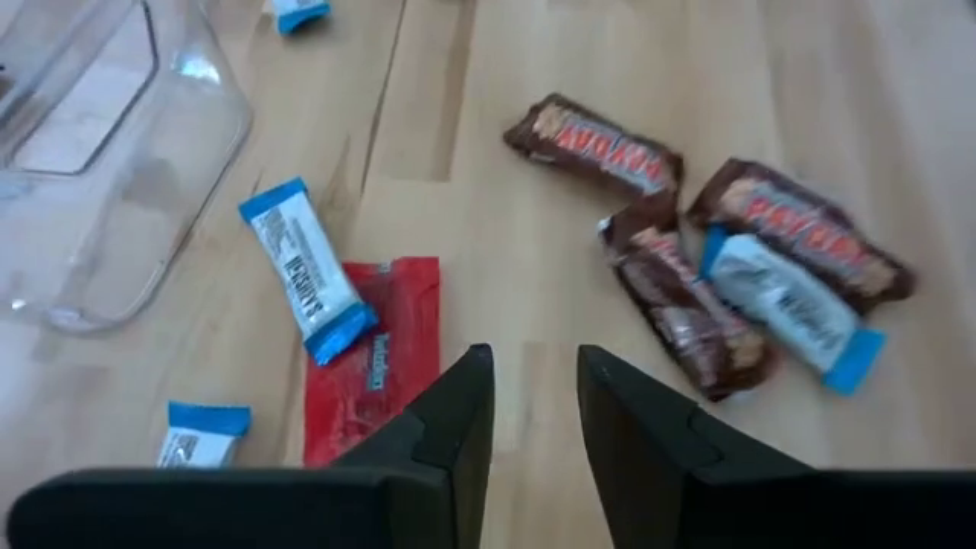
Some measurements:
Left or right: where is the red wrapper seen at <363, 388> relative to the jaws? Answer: Left.
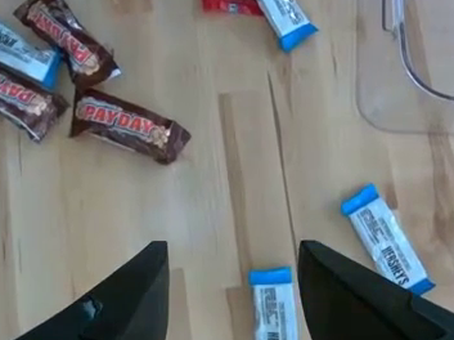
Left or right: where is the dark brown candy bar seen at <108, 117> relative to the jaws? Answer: Left.
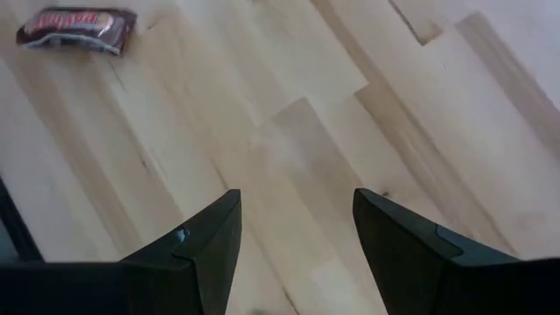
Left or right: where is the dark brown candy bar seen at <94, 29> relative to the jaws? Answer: Left.
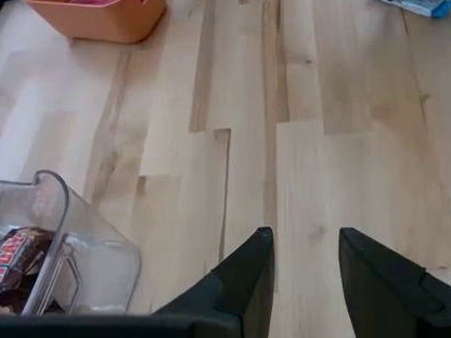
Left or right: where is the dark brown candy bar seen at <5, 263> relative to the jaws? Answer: Left.
